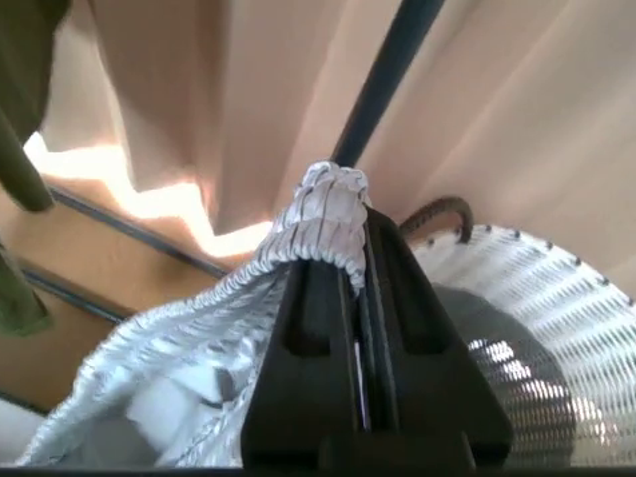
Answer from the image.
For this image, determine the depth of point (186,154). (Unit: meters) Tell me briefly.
From the viewpoint of this photo, point (186,154) is 0.740m away.
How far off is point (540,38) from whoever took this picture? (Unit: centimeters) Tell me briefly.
Point (540,38) appears at a camera distance of 40.2cm.
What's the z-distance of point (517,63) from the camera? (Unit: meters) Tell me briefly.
Relative to the camera, point (517,63) sits at a depth of 0.429m.
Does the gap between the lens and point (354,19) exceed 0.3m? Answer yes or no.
Yes.
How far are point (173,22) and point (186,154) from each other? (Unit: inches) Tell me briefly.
distance from point (173,22) to point (186,154) is roughly 10.0in
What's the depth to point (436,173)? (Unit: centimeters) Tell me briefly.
Point (436,173) lies at roughly 58.1cm from the camera.
